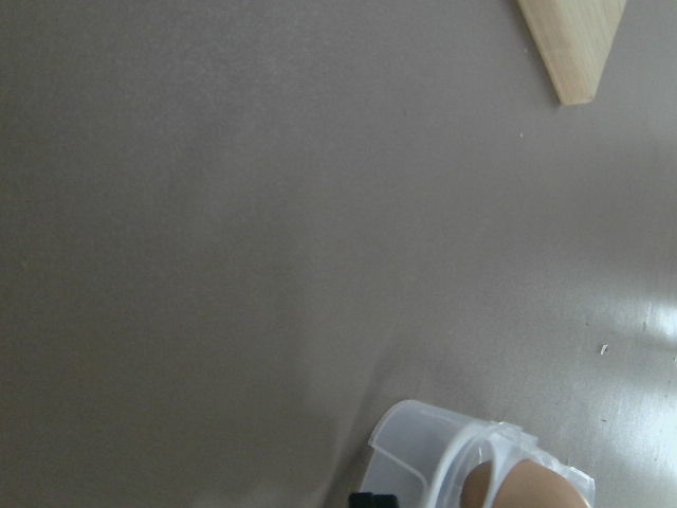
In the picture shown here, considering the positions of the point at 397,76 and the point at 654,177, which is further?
the point at 654,177

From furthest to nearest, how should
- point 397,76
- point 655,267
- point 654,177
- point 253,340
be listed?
1. point 655,267
2. point 654,177
3. point 397,76
4. point 253,340

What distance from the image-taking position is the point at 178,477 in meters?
0.13

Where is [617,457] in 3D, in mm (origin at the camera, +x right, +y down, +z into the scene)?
(249, 179, 438)

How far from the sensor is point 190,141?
121mm

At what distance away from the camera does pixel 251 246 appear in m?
0.14

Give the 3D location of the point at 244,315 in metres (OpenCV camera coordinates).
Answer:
(-0.026, 0.016, 0.137)

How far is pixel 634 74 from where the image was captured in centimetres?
36.6

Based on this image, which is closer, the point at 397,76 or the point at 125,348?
the point at 125,348

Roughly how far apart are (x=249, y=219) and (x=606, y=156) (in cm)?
29.7

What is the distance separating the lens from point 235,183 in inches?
5.14

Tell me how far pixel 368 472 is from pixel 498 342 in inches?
4.21

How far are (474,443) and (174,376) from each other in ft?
0.34

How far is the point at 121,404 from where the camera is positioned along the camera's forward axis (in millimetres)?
114

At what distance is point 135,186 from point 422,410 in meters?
0.13

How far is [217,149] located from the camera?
0.412ft

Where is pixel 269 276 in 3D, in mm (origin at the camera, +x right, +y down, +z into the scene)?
(-20, 6, 141)

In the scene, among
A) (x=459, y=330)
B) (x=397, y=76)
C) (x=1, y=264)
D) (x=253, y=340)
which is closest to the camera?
(x=1, y=264)

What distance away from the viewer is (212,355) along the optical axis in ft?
0.43

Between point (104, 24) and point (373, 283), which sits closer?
point (104, 24)

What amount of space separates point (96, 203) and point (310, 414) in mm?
92

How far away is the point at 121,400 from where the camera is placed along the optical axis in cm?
11.4

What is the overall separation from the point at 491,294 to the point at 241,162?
15.3 centimetres
